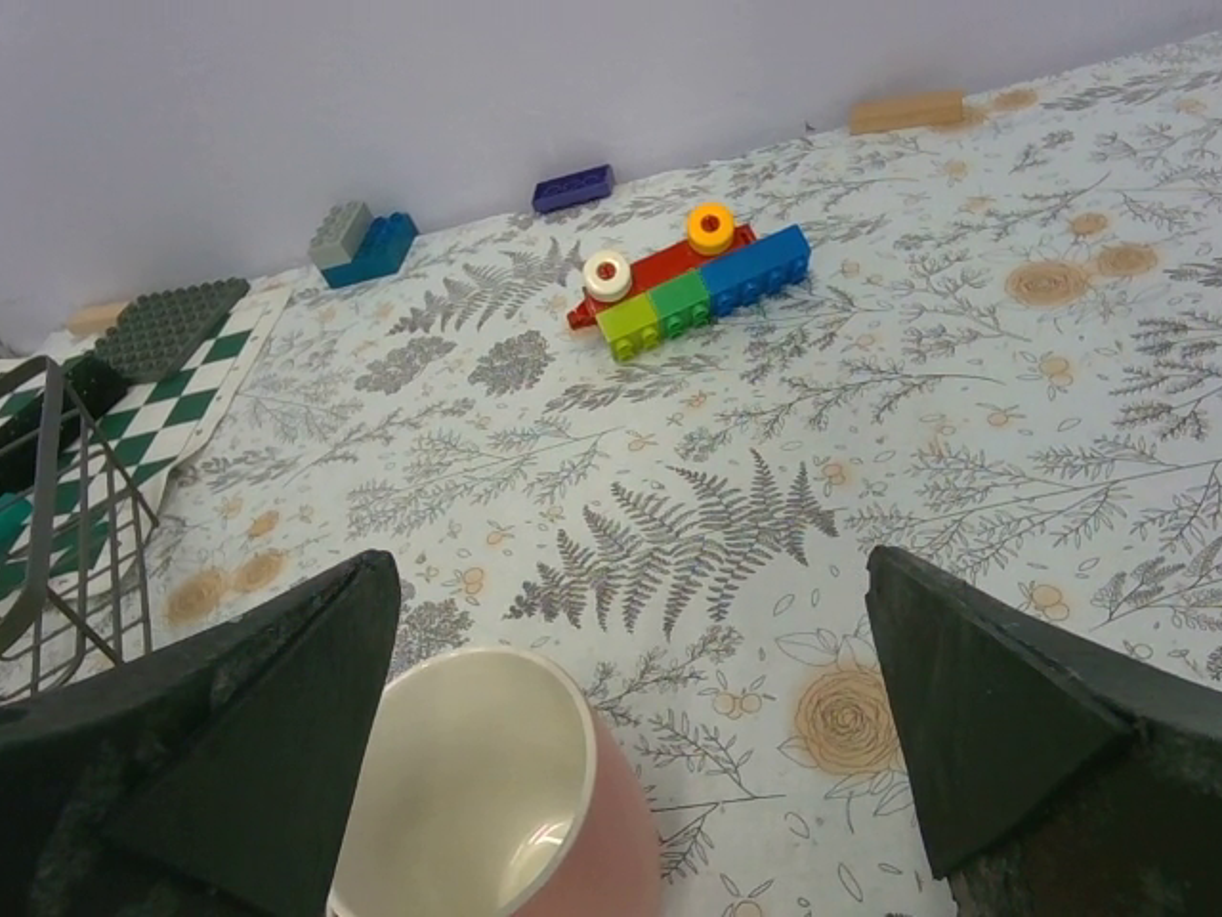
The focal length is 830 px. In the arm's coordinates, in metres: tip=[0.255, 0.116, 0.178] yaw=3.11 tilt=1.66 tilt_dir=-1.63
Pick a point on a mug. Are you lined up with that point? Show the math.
Mug: at (499, 826)
Spot straight below the gripper: (798, 888)
Gap right in the picture: about -0.104 m
Gap up in the picture: about 0.027 m
Picture right, in the arm's axes = (cos(yaw), sin(yaw)) = (cos(3.11), sin(3.11)) = (-1.000, 0.032)
Picture up, in the arm's axes = (-sin(yaw), cos(yaw)) = (-0.032, -1.000)
Move = gap right * picture right + gap up * picture up = -0.104 * (-1.000, 0.032) + 0.027 * (-0.032, -1.000) = (0.103, -0.030) m
Goal = tip + move = (0.255, 0.116) + (0.103, -0.030) = (0.358, 0.086) m
Length of the move = sqrt(0.103^2 + (-0.030)^2) = 0.107 m
Lined up (within 0.02 m)? 0.107 >= 0.02, so no
